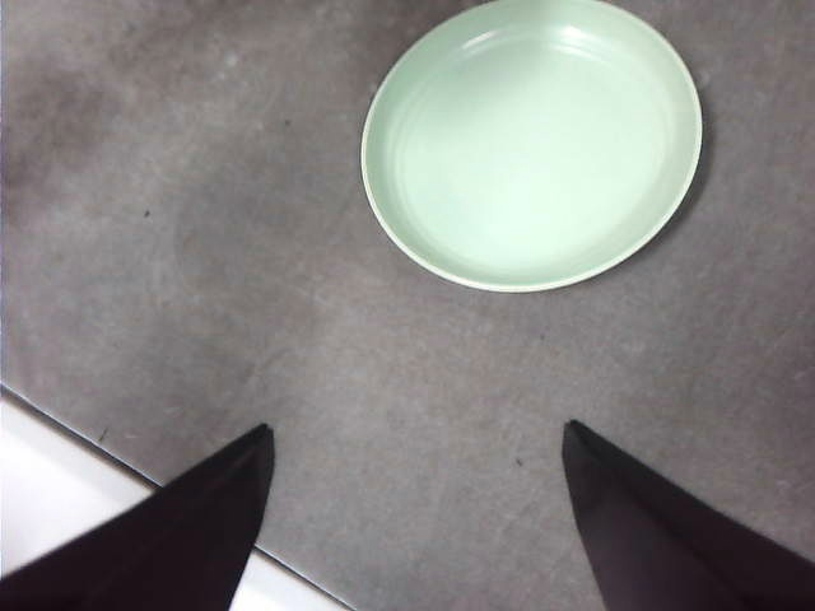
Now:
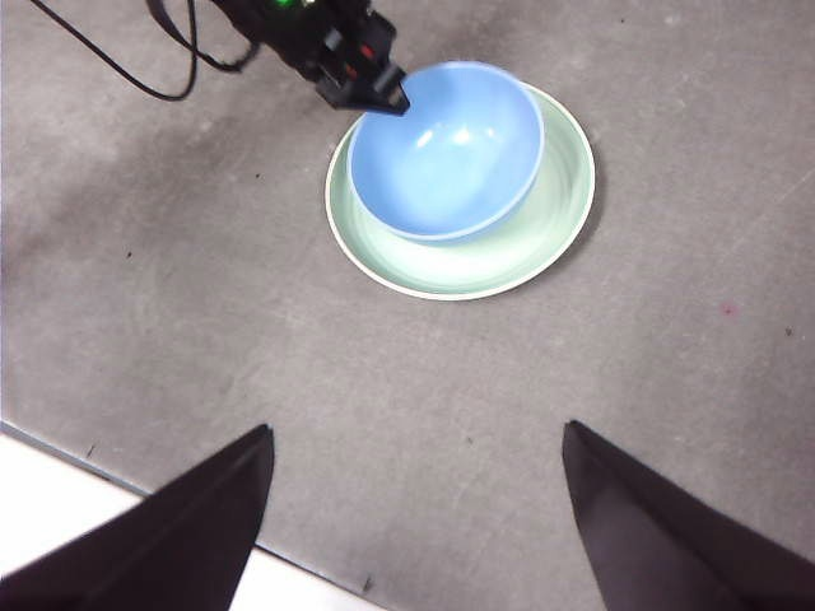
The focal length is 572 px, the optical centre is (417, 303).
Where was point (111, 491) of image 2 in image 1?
[123, 482]
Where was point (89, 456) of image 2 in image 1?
[102, 441]
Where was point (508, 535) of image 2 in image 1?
[559, 580]
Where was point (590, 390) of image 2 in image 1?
[673, 412]
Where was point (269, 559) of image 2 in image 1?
[289, 578]
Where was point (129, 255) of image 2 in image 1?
[147, 214]
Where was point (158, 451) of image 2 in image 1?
[172, 441]
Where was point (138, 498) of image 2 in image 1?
[149, 491]
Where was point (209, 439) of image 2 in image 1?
[226, 433]
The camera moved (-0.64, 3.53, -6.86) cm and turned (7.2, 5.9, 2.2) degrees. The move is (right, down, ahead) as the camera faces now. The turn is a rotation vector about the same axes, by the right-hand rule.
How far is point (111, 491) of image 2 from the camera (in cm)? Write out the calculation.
In image 1: (123, 482)
Lens distortion: small
Without the rotation = (123, 482) rotated by (-7.2, -5.9, -2.2) degrees = (35, 593)
Disparity in y = 593 − 491 = 102 px
Pixels from centre = 593 − 303 = 290 px
Depth = (focal length × move down − pixels from centre × move ahead) ÷ disparity = (572 × 3.53 − 290 × (-6.86)) ÷ 102 = (2019.16 − (-1989.4)) ÷ 102 = 4008.56 ÷ 102 = 39.3 cm
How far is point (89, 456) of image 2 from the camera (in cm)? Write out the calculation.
In image 1: (102, 441)
Lens distortion: small
Without the rotation = (102, 441) rotated by (-7.2, -5.9, -2.2) degrees = (12, 547)
Disparity in y = 547 − 456 = 91 px
Pixels from centre = 547 − 303 = 244 px
Depth = (focal length × move down − pixels from centre × move ahead) ÷ disparity = (572 × 3.53 − 244 × (-6.86)) ÷ 91 = (2019.16 − (-1673.84)) ÷ 91 = 3693 ÷ 91 = 40.6 cm
